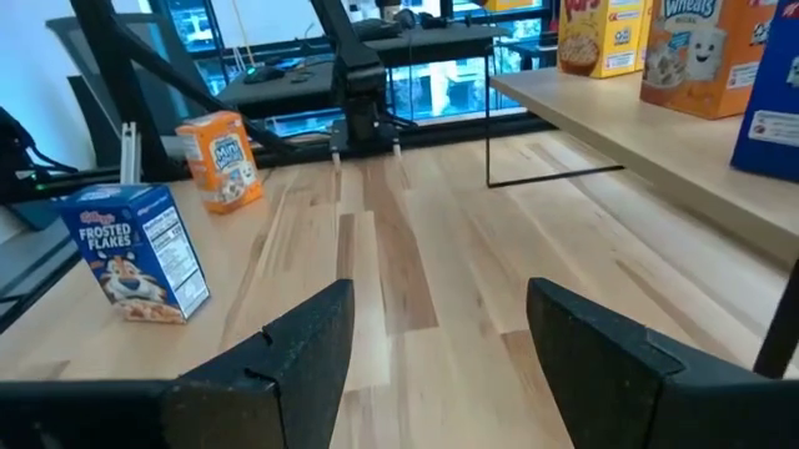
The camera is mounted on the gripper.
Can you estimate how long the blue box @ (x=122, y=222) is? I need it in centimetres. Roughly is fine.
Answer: A ruler laid along the blue box @ (x=122, y=222) would read about 13 cm.
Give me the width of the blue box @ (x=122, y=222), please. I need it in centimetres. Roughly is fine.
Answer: The real width of the blue box @ (x=122, y=222) is roughly 9 cm.
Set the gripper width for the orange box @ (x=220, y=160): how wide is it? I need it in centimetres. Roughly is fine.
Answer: The real-world width of the orange box @ (x=220, y=160) is close to 8 cm.
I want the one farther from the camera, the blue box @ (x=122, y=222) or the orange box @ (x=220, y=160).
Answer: Of the blue box @ (x=122, y=222) and the orange box @ (x=220, y=160), the camera is farther from the orange box.
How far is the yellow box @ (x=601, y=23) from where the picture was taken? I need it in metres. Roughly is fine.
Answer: The yellow box @ (x=601, y=23) has a depth from the camera of 0.39 m.
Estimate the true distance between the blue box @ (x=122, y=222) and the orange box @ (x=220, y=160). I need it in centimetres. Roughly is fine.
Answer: The Euclidean distance from the blue box @ (x=122, y=222) to the orange box @ (x=220, y=160) measures 24 cm.
